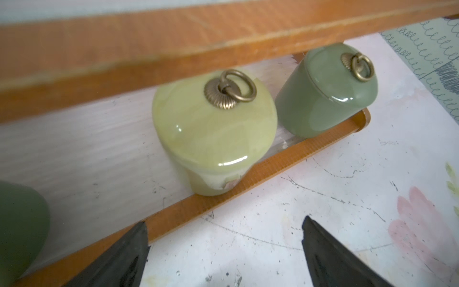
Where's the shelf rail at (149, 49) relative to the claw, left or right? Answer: Left
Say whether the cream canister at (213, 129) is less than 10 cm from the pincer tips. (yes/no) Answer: Yes
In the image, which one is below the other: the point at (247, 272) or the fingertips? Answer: The point at (247, 272)
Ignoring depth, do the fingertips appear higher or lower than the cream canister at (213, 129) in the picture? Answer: Lower
